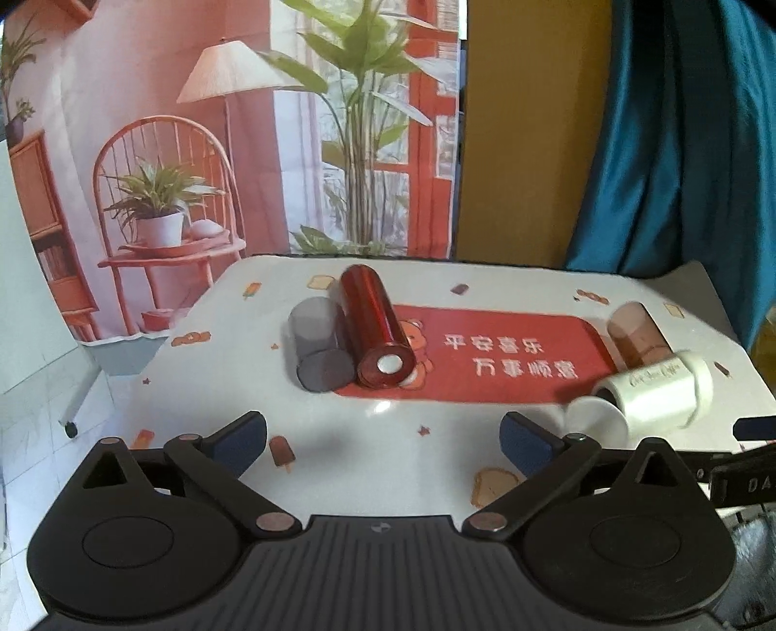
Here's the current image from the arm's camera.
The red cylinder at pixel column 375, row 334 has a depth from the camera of 15.1 inches.
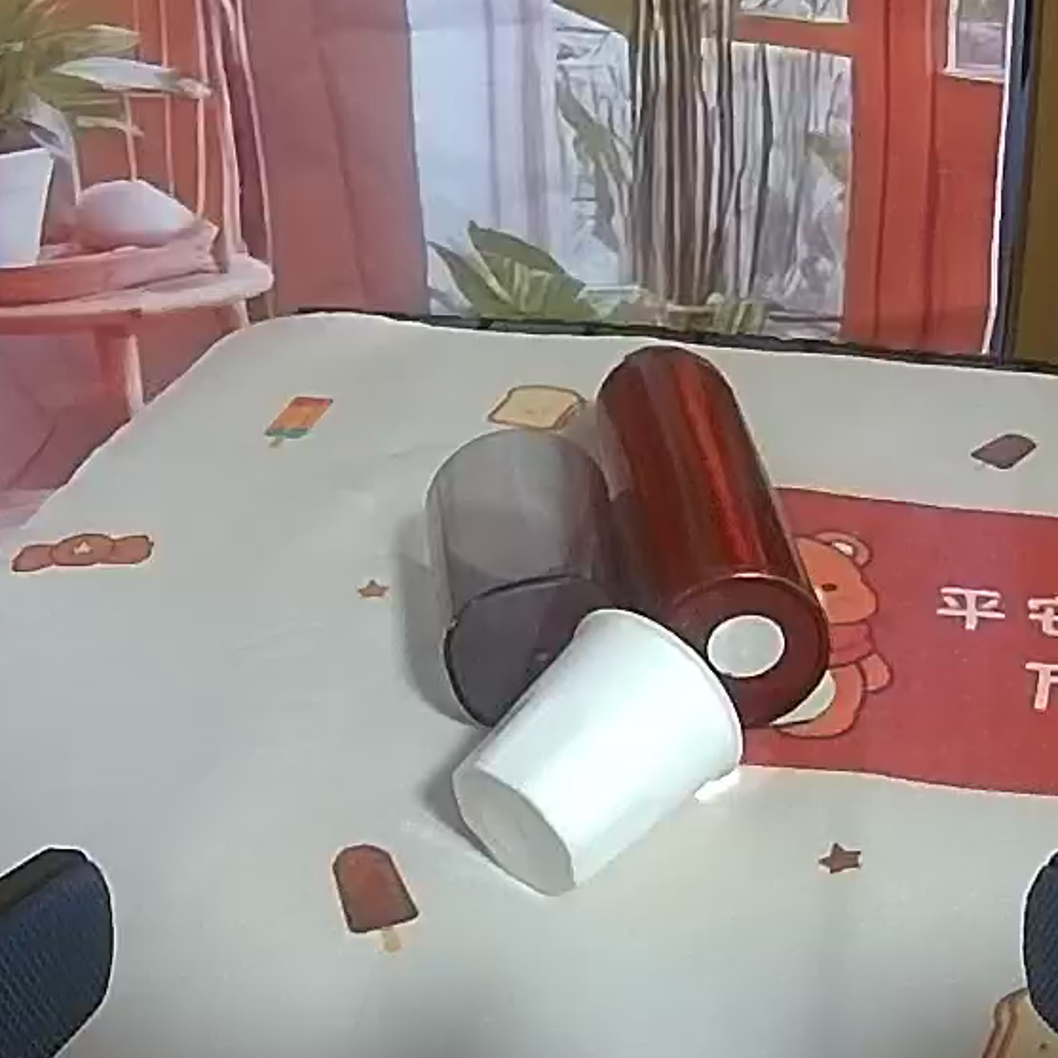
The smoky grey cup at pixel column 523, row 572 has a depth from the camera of 17.7 inches.
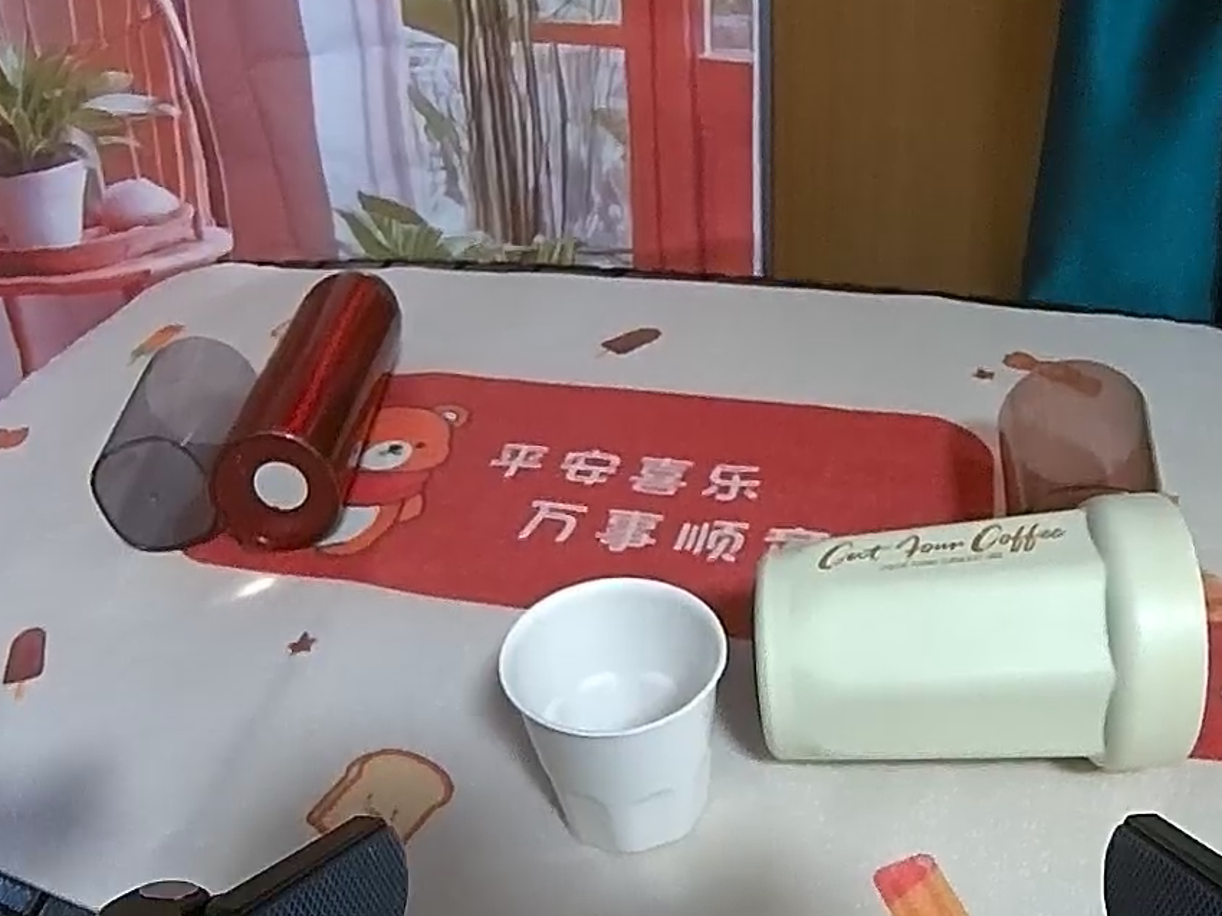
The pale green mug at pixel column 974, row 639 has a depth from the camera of 12.2 inches.
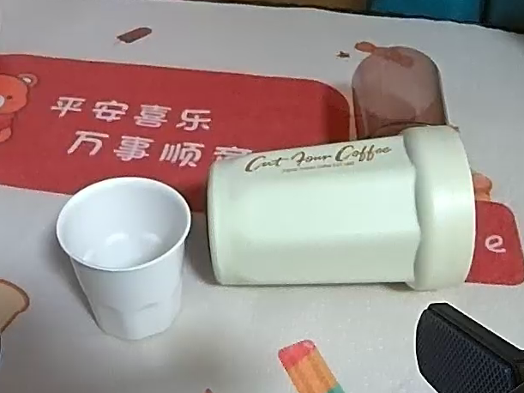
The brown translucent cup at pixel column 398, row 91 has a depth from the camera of 16.9 inches.
